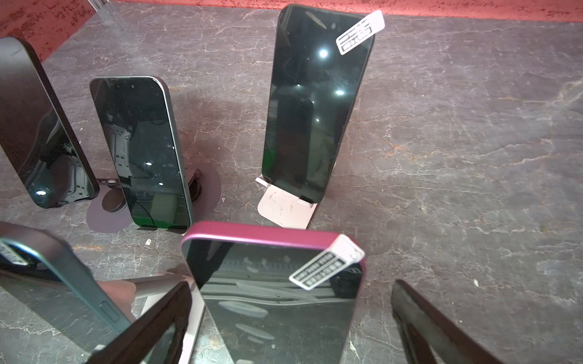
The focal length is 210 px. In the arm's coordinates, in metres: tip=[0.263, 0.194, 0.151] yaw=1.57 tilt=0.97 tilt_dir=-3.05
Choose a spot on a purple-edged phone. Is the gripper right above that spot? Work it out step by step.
Purple-edged phone: pixel (278, 279)
Going straight down, the gripper lands at: (289, 295)
Error right in the picture: about -0.002 m
Error up in the picture: about 0.005 m
Picture right, in the arm's axes = (cos(yaw), sin(yaw)) = (cos(1.57), sin(1.57)) = (0.001, 1.000)
Picture up, in the arm's axes = (-sin(yaw), cos(yaw)) = (-1.000, 0.001)
Move = error right * picture right + error up * picture up = -0.002 * (0.001, 1.000) + 0.005 * (-1.000, 0.001) = (-0.005, -0.002) m
Target = tip + move = (0.263, 0.194) + (-0.005, -0.002) = (0.258, 0.192) m
Length of the move = sqrt((-0.005)^2 + (-0.002)^2) = 0.005 m
Lined up (within 0.02 m)? 0.005 < 0.02, so yes
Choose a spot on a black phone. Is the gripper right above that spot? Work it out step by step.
Black phone: pixel (316, 77)
Going straight down, the gripper lands at: (289, 295)
Error right in the picture: about 0.020 m
Error up in the picture: about 0.136 m
Picture right, in the arm's axes = (cos(yaw), sin(yaw)) = (cos(1.57), sin(1.57)) = (0.001, 1.000)
Picture up, in the arm's axes = (-sin(yaw), cos(yaw)) = (-1.000, 0.001)
Move = error right * picture right + error up * picture up = 0.020 * (0.001, 1.000) + 0.136 * (-1.000, 0.001) = (-0.136, 0.020) m
Target = tip + move = (0.263, 0.194) + (-0.136, 0.020) = (0.127, 0.214) m
Length of the move = sqrt((-0.136)^2 + 0.020^2) = 0.137 m
Lined up (within 0.02 m)? 0.137 >= 0.02, so no
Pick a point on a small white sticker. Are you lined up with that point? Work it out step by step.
Small white sticker: pixel (371, 24)
Going straight down, the gripper lands at: (289, 295)
Error right in the picture: about 0.055 m
Error up in the picture: about 0.139 m
Picture right, in the arm's axes = (cos(yaw), sin(yaw)) = (cos(1.57), sin(1.57)) = (0.001, 1.000)
Picture up, in the arm's axes = (-sin(yaw), cos(yaw)) = (-1.000, 0.001)
Move = error right * picture right + error up * picture up = 0.055 * (0.001, 1.000) + 0.139 * (-1.000, 0.001) = (-0.139, 0.055) m
Target = tip + move = (0.263, 0.194) + (-0.139, 0.055) = (0.124, 0.249) m
Length of the move = sqrt((-0.139)^2 + 0.055^2) = 0.149 m
Lined up (within 0.02 m)? 0.149 >= 0.02, so no
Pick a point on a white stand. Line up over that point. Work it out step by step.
White stand: pixel (282, 207)
Going straight down, the gripper lands at: (289, 295)
Error right in the picture: about -0.026 m
Error up in the picture: about 0.090 m
Picture right, in the arm's axes = (cos(yaw), sin(yaw)) = (cos(1.57), sin(1.57)) = (0.001, 1.000)
Picture up, in the arm's axes = (-sin(yaw), cos(yaw)) = (-1.000, 0.001)
Move = error right * picture right + error up * picture up = -0.026 * (0.001, 1.000) + 0.090 * (-1.000, 0.001) = (-0.090, -0.026) m
Target = tip + move = (0.263, 0.194) + (-0.090, -0.026) = (0.173, 0.168) m
Length of the move = sqrt((-0.090)^2 + (-0.026)^2) = 0.094 m
Lined up already (within 0.02 m)? 0.094 >= 0.02, so no
